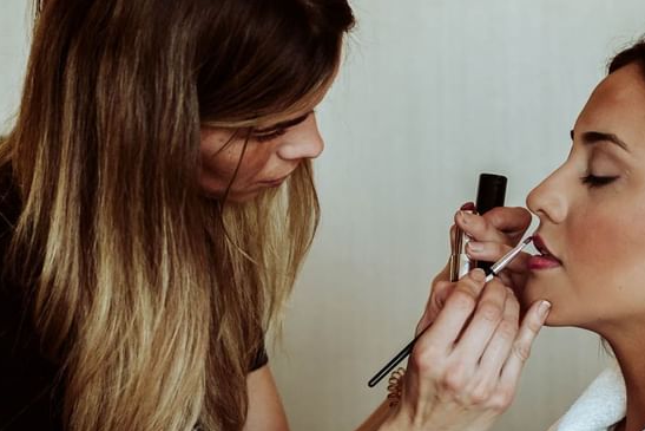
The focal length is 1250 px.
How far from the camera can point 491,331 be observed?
1.14 m

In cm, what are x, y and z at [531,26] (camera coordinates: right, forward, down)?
(37, 219, -33)

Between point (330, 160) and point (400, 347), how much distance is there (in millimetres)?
361

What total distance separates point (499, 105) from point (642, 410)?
0.97m

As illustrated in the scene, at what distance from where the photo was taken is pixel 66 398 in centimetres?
113

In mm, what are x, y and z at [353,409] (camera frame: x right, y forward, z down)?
(56, 2280, 355)

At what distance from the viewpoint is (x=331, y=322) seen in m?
2.27

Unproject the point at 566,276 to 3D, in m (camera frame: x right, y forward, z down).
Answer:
(0.25, 1.28, 0.06)

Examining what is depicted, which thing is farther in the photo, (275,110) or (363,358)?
(363,358)

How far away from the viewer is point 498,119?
2204 millimetres

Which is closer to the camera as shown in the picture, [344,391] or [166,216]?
[166,216]

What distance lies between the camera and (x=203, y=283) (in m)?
1.17

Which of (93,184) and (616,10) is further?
(616,10)

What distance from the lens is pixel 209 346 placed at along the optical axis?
4.29 ft

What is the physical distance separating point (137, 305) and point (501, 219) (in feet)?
1.51

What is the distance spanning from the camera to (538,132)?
2.20 meters

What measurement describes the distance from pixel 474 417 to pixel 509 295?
133mm

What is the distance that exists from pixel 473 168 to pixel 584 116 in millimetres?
908

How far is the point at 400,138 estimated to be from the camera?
224 cm

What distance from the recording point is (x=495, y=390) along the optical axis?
3.73 ft

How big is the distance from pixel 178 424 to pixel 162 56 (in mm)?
340
